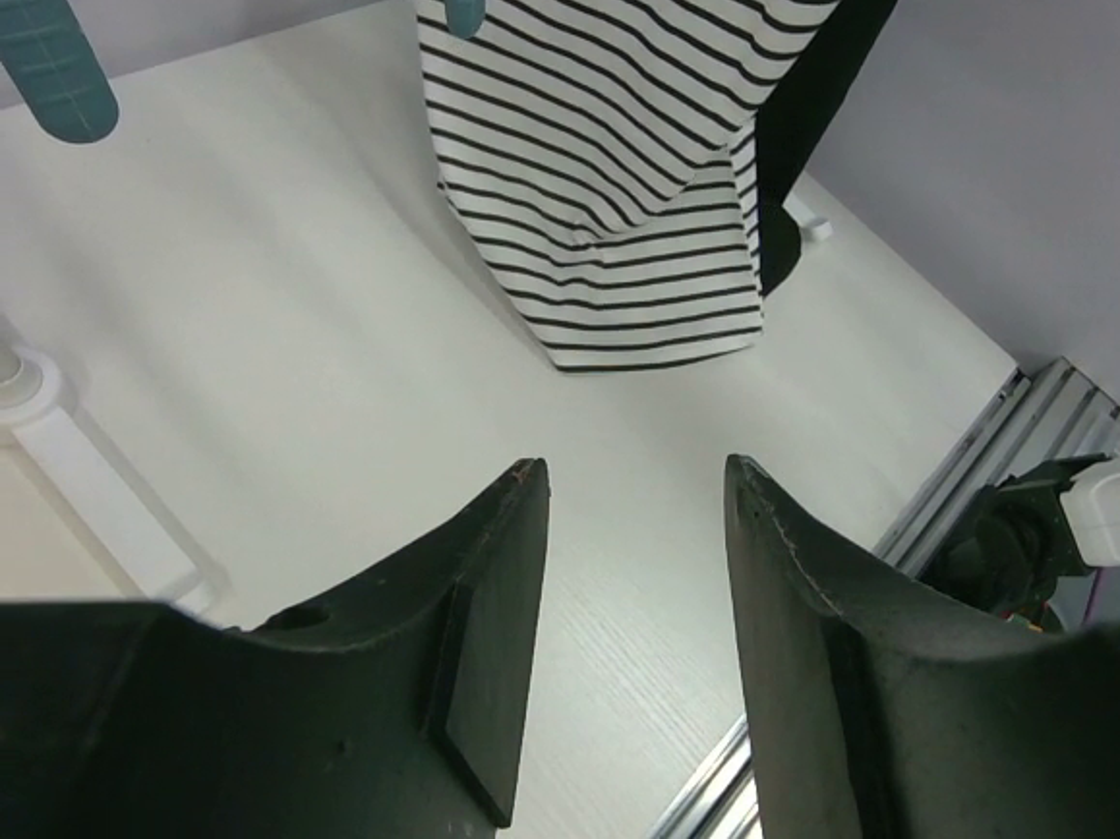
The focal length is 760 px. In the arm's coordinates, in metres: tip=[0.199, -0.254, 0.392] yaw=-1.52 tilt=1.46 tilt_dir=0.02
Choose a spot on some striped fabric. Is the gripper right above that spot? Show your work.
Striped fabric: pixel (594, 115)
Spot straight below the gripper: (459, 740)
Error right in the image ≈ 0.030 m
Error up in the image ≈ 0.392 m
Image right, in the arm's axes = (cos(yaw), sin(yaw)) = (cos(-1.52), sin(-1.52)) = (0.051, -0.999)
Image up, in the arm's axes = (-sin(yaw), cos(yaw)) = (0.999, 0.051)
Move = error right · image right + error up · image up = 0.030 · (0.051, -0.999) + 0.392 · (0.999, 0.051) = (0.393, -0.010) m
Goal = tip + move = (0.199, -0.254) + (0.393, -0.010) = (0.592, -0.264) m
Distance to move = √(0.393² + (-0.010)²) = 0.393 m
Lined up (within 0.02 m)? 0.393 ≥ 0.02, so no
